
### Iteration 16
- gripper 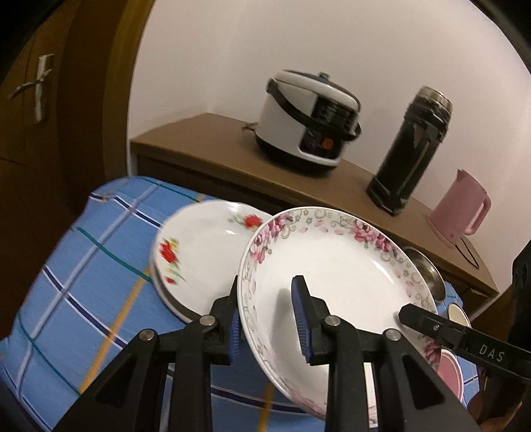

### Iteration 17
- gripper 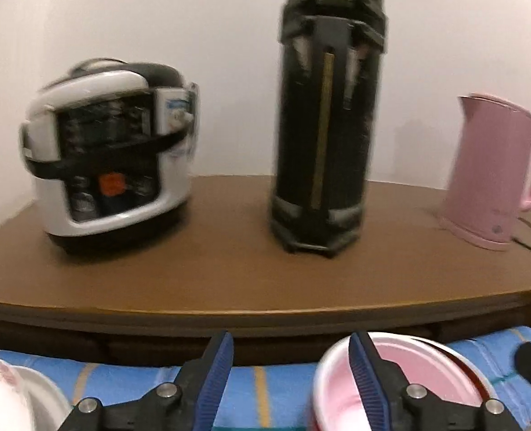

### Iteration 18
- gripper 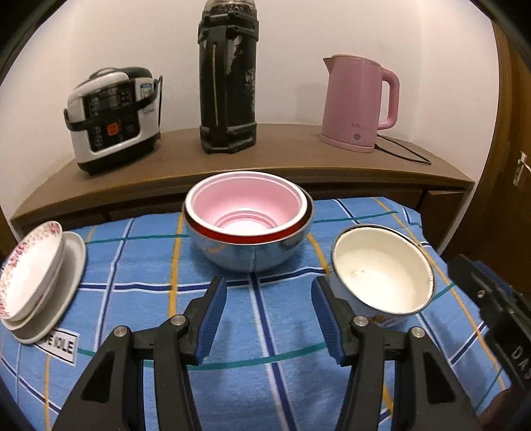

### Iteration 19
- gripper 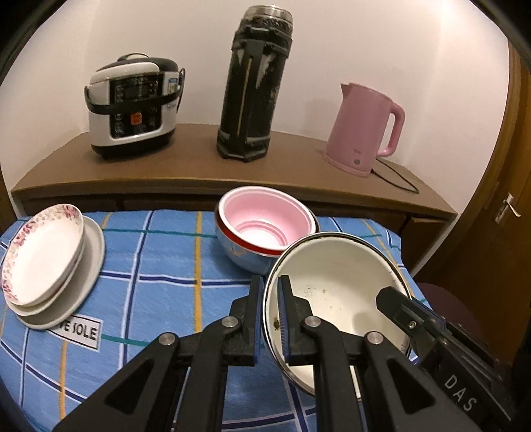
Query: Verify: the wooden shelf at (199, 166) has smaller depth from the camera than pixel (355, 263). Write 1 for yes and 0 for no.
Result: 0
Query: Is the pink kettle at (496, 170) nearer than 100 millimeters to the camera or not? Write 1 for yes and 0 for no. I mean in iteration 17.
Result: 0
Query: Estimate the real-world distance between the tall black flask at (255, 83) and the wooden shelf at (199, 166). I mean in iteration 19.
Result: 177 millimeters
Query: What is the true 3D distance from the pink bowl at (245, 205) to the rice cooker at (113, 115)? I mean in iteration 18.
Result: 300 millimeters
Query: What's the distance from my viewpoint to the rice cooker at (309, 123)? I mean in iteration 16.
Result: 331 millimeters
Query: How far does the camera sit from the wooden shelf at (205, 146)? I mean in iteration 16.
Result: 383 millimeters
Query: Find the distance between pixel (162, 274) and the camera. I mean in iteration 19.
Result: 212 millimeters
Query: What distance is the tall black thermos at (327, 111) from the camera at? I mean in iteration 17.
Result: 219 millimeters
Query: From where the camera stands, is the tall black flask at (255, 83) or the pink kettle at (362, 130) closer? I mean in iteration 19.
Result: The tall black flask
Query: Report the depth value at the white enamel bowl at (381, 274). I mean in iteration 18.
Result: 192 millimeters
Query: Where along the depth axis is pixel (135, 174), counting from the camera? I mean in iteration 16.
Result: 383 millimeters
